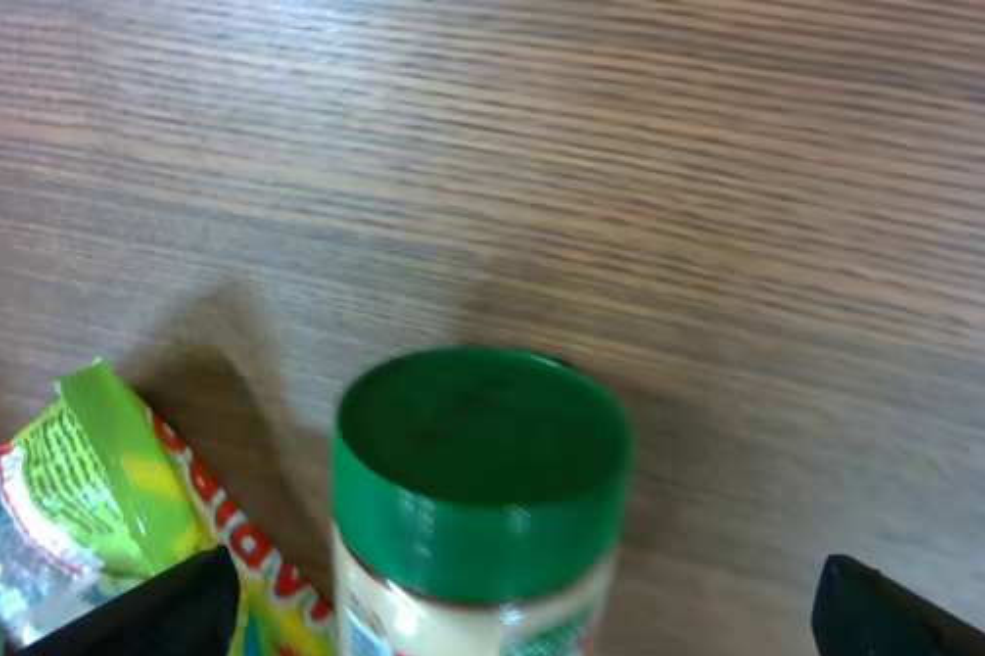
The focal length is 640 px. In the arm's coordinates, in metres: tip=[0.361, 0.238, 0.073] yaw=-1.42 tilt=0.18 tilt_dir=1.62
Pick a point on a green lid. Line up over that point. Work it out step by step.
Green lid: pixel (484, 443)
Going straight down, the gripper lands at: (551, 476)
Error right in the image ≈ -0.015 m
Error up in the image ≈ 0.000 m
Image right, in the arm's axes = (cos(yaw), sin(yaw)) = (cos(-1.42), sin(-1.42)) = (0.150, -0.989)
Image up, in the arm's axes = (-sin(yaw), cos(yaw)) = (0.989, 0.150)
Move = error right · image right + error up · image up = -0.015 · (0.150, -0.989) + 0.000 · (0.989, 0.150) = (-0.002, 0.015) m
Goal = tip + move = (0.361, 0.238) + (-0.002, 0.015) = (0.359, 0.253) m
Distance to move = √((-0.002)² + 0.015²) = 0.015 m
Lined up to begin with (within 0.02 m)? 0.015 < 0.02, so yes
